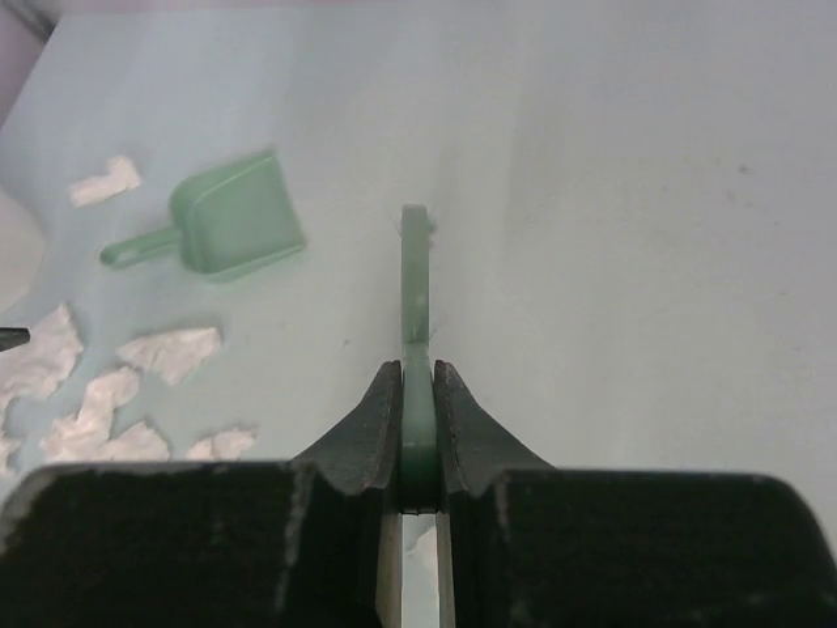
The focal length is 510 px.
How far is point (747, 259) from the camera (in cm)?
44.1
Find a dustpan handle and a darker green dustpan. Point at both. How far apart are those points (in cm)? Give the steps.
Dustpan handle: at (137, 249), depth ≈ 58.2 cm
Darker green dustpan: at (237, 225), depth ≈ 56.8 cm
Offset in the image plane ≈ 12.2 cm
Depth offset = 58.2 - 56.8 = 1.4 cm
Total distance = sqrt(offset in the image plane^2 + depth offset^2) = sqrt(12.2^2 + 1.4^2) = 12.3 cm
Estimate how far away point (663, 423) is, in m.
0.41
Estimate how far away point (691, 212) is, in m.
0.47
